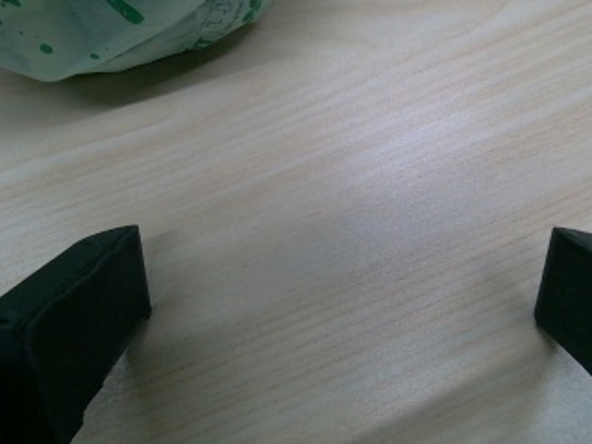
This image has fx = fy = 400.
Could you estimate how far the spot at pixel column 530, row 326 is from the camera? 94 mm.
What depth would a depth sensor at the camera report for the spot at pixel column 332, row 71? 131 mm.
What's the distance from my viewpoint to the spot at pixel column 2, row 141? 121 mm.
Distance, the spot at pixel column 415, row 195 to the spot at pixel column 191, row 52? 88 mm.
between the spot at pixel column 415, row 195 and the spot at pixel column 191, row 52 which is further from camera The spot at pixel column 191, row 52.
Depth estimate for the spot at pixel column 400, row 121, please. 122 mm.
